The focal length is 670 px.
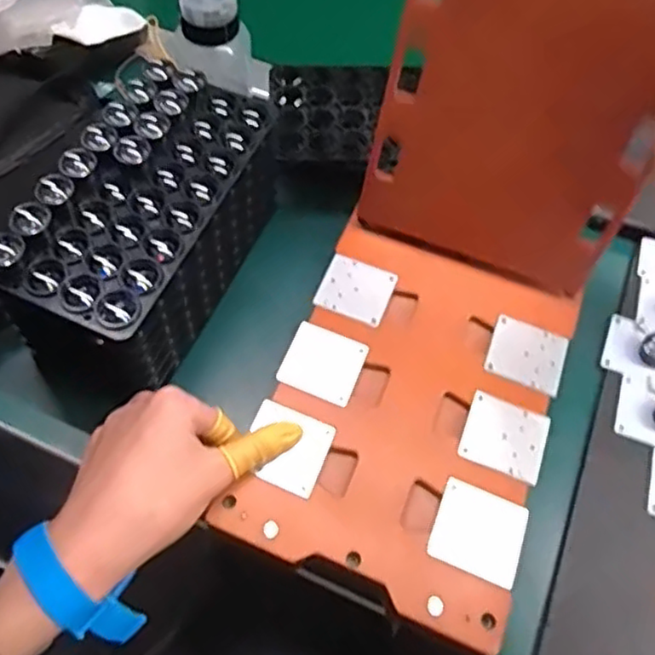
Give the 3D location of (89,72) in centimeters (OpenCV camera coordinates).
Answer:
(-19.7, -21.2, 53.1)

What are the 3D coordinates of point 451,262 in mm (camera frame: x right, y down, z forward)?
(88, -47, 475)

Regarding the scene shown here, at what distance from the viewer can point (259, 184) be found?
18.46 inches

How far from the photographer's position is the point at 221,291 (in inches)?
19.04

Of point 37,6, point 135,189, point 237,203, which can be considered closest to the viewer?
point 135,189

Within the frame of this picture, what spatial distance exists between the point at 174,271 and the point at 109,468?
0.112 meters

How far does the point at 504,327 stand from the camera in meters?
0.454

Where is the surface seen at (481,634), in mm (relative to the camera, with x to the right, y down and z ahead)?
(80, 159, 367)

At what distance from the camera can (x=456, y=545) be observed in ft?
1.266

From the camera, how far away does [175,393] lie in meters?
0.382

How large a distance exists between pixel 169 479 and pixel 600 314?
0.325 meters

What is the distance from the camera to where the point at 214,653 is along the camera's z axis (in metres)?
0.566

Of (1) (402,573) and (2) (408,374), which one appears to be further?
(2) (408,374)

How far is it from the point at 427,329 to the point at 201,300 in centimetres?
15.3

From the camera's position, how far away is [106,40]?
558 millimetres

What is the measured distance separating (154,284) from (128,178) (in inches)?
3.07

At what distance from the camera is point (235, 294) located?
49.1 centimetres

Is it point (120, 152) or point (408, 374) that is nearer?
point (120, 152)

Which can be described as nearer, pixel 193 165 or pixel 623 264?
pixel 193 165

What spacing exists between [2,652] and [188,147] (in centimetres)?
29.4

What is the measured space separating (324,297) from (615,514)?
0.229 m

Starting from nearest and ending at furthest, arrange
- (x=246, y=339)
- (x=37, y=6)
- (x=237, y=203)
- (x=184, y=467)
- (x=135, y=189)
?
(x=184, y=467) < (x=135, y=189) < (x=237, y=203) < (x=246, y=339) < (x=37, y=6)

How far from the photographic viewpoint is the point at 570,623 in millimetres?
425
